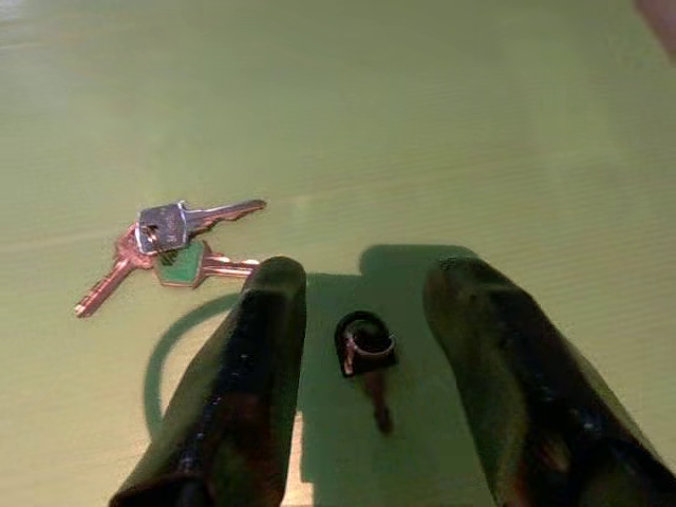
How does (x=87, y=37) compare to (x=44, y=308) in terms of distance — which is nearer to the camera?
(x=44, y=308)

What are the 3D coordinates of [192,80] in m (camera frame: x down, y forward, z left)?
(-0.073, 0.181, 0.062)

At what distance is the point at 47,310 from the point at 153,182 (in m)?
0.06

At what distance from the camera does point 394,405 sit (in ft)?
0.43

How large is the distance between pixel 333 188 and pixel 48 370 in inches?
4.54

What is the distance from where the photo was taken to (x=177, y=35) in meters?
0.19

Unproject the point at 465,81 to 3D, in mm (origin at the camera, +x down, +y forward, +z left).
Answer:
(-74, 186, -56)

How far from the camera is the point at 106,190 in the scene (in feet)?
0.53

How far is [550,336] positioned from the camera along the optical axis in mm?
66

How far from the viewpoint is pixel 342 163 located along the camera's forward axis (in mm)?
169

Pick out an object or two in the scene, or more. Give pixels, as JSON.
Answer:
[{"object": "ring", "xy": [364, 350]}]

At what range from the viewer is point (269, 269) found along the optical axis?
0.10m

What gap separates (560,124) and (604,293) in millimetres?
74

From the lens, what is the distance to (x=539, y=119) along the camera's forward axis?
180mm

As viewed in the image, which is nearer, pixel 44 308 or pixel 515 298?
pixel 515 298

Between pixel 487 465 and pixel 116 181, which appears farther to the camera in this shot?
pixel 116 181

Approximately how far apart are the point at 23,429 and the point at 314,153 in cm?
13.5

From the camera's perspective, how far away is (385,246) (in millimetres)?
157
